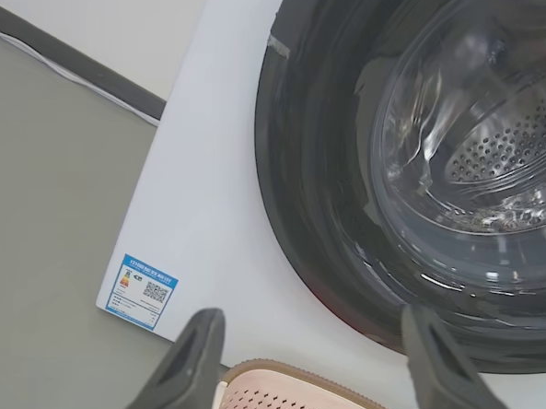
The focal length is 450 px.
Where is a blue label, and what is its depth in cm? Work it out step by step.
Location: (140, 278)
Edges: (114, 281), (166, 306)
Span in the image = √((166 - 114)² + (306 - 281)²) = 58 px
Actual span ≈ 7.2 cm
Distance = focal length · actual span / span in the image = 450 · 7.2 / 58 = 55.9 cm
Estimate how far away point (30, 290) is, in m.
0.593
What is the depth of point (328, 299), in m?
0.500
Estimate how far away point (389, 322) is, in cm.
50.0
